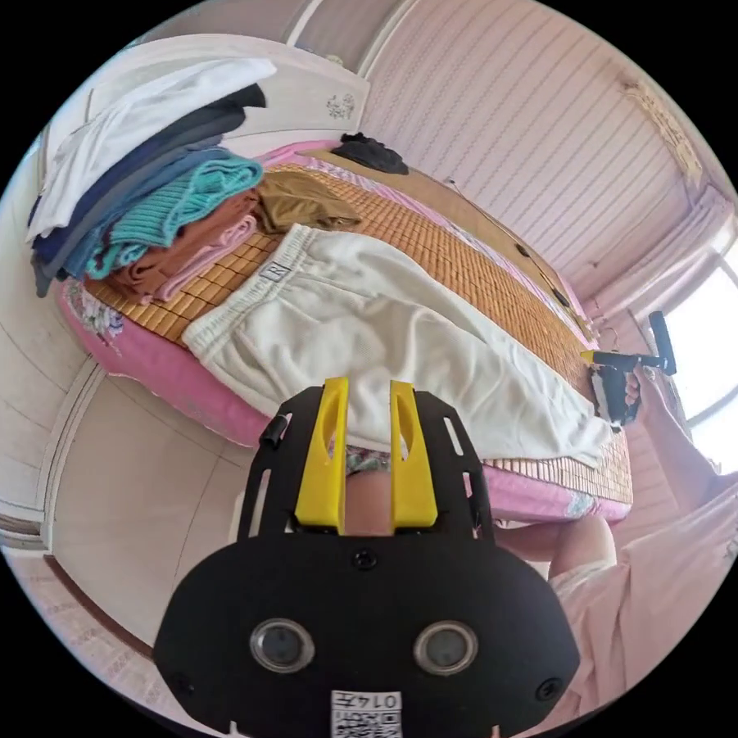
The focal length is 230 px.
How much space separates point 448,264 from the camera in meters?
0.652

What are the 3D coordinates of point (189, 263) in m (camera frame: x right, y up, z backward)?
(-0.304, 0.181, -0.297)

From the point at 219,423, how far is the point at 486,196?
84.95 inches

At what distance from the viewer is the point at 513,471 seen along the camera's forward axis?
1.213 feet

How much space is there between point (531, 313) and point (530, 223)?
56.08 inches

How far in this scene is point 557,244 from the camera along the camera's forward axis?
1482mm

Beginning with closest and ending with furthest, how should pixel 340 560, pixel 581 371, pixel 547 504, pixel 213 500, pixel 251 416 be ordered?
1. pixel 340 560
2. pixel 251 416
3. pixel 547 504
4. pixel 213 500
5. pixel 581 371

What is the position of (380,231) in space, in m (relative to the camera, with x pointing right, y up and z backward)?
(0.031, 0.396, -0.597)

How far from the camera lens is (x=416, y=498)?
6.4cm

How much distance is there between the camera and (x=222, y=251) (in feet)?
1.132

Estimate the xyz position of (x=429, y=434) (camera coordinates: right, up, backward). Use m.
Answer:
(0.024, -0.026, -0.086)

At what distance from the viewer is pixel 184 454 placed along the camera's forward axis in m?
0.591

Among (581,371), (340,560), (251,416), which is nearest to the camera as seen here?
(340,560)

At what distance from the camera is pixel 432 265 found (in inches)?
23.67

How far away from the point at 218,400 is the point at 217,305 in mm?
147

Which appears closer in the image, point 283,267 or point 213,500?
point 283,267

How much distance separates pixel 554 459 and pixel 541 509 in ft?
0.423

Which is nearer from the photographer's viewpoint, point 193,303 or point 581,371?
point 193,303

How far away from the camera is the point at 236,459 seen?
65.5 centimetres

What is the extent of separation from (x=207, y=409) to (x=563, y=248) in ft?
8.638

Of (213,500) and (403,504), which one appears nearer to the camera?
(403,504)

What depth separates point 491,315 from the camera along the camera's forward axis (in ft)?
1.991

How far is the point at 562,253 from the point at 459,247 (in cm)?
175.0
